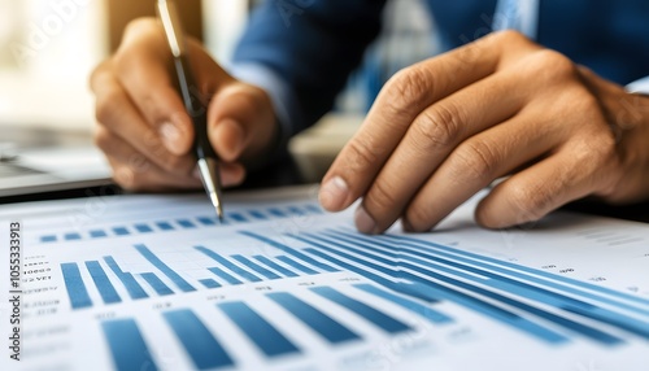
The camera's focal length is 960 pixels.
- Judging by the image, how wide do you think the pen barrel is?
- 0.9 centimetres
